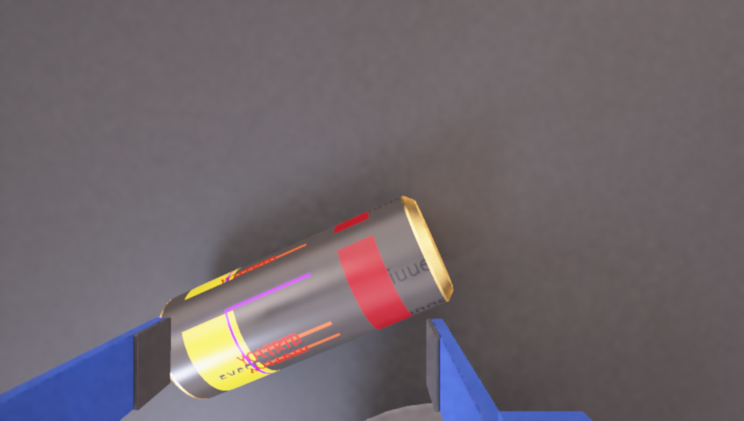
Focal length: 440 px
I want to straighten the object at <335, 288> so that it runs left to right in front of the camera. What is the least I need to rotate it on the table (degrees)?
24
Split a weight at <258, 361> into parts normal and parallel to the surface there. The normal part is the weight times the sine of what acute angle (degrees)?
59
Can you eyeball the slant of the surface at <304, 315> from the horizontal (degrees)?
2
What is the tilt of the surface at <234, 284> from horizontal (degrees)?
56
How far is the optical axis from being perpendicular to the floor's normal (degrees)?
82
